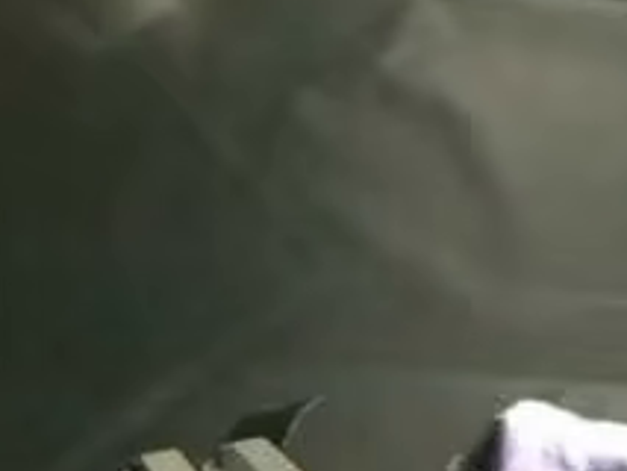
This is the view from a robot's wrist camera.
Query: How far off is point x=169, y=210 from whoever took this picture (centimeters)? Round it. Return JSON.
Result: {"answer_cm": 30}
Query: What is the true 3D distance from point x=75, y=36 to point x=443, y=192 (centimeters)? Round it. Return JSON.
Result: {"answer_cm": 14}
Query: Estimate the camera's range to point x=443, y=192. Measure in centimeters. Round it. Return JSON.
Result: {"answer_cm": 31}
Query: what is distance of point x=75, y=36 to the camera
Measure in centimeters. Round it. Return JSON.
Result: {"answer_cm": 35}
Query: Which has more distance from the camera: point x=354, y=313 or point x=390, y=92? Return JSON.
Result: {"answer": "point x=390, y=92"}
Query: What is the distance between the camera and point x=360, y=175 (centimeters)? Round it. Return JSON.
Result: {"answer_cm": 31}
